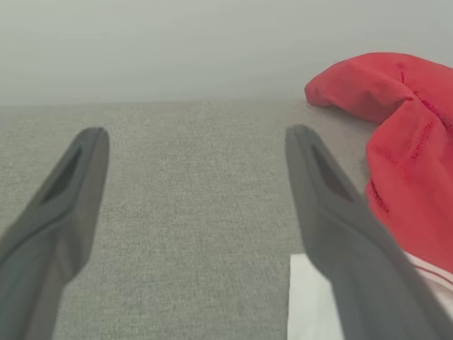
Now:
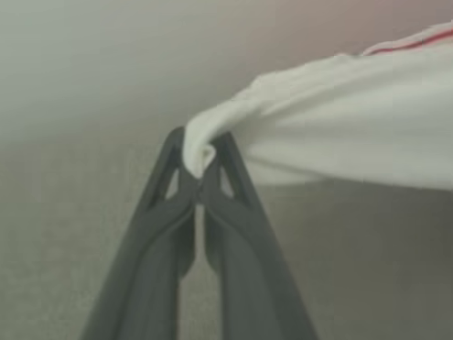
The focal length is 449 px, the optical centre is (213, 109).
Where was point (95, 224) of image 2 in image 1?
out of view
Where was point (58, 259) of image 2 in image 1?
out of view
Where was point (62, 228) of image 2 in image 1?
out of view
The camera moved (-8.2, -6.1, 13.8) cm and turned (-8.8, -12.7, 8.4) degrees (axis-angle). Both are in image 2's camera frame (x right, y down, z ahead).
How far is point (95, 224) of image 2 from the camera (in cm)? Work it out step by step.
Same point in image 1: out of view, so can't triangulate
Estimated depth ~ 26.0 cm
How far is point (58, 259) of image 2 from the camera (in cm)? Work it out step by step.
Same point in image 1: out of view, so can't triangulate
Estimated depth ~ 24.3 cm
